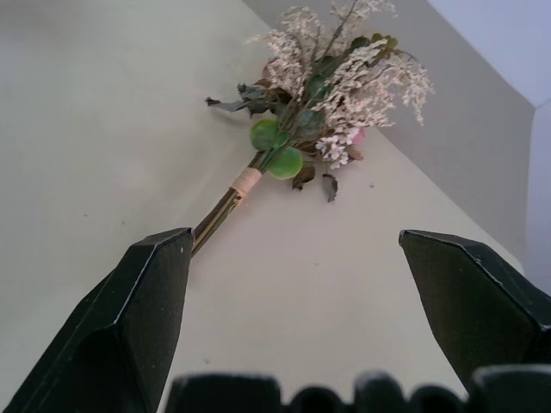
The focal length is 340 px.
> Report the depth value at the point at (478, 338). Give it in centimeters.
Estimated at 6.9 cm.
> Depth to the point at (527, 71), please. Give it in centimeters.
Its depth is about 57.3 cm.
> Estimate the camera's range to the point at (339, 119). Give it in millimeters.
Its depth is about 248 mm.
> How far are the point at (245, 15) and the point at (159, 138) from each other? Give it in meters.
Roughly 0.186 m in a straight line.
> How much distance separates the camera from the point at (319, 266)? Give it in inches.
9.5 in or so.
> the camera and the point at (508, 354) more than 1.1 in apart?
Yes
